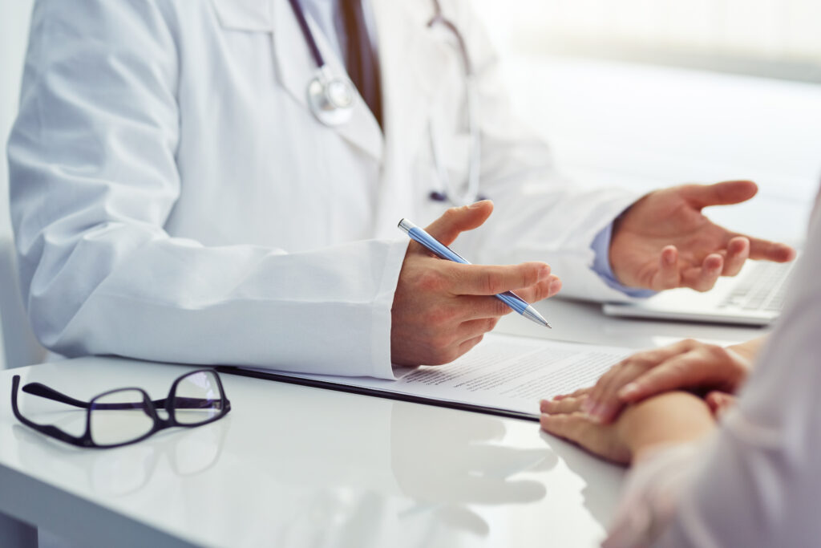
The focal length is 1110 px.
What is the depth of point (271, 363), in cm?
80.8
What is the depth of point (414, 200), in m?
1.188
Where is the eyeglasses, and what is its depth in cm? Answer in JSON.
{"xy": [133, 410], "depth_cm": 71.8}
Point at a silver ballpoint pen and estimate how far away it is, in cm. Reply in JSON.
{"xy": [458, 258], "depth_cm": 80.4}
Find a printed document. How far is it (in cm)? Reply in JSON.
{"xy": [495, 373], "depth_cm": 81.5}
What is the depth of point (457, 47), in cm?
127.8
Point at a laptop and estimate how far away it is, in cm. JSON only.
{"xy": [721, 300], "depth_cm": 109.6}
